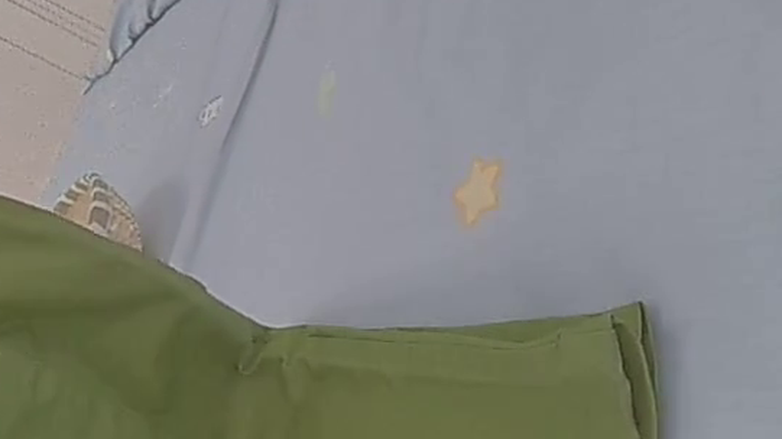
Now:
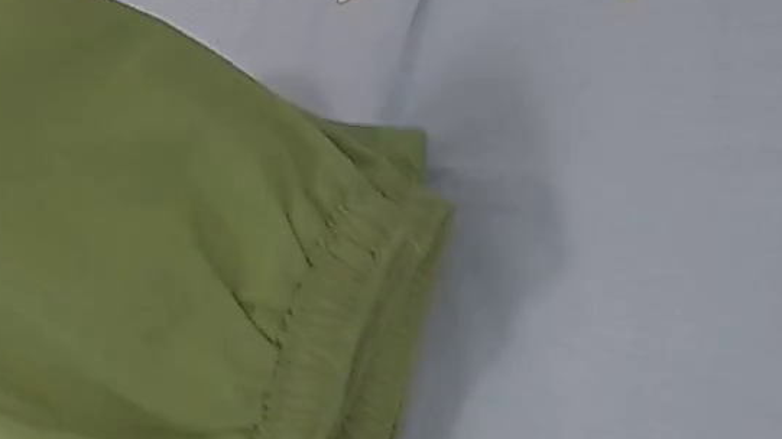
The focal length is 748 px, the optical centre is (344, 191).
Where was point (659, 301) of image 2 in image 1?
[296, 299]
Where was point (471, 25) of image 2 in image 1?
[254, 139]
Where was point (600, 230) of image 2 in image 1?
[282, 262]
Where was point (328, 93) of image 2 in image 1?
[186, 193]
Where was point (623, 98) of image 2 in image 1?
[304, 179]
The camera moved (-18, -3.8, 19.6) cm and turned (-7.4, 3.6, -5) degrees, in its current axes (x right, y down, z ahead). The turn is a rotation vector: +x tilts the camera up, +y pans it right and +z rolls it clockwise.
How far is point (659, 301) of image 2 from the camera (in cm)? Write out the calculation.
Match in image 1: (296, 299)
Lens distortion: too large to triangulate
Depth by eye ≈ 26.8 cm
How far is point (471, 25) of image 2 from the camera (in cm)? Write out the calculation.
Match in image 1: (254, 139)
Lens distortion: small
With the camera's turn undone = (254, 139) rotated by (7.4, -3.6, 5) degrees = (213, 30)
Shift in x = 213 - 471 = -258 px
Pixels from centre = 213 - 344 = -131 px
Depth = (focal length × move right - pixels from centre × move ahead) / shift = (748 × (-18) - (-131) × 19.6) / (-258) = (-13464 - (-2567.6)) / (-258) = -10896.4 / (-258) = 42.2 cm
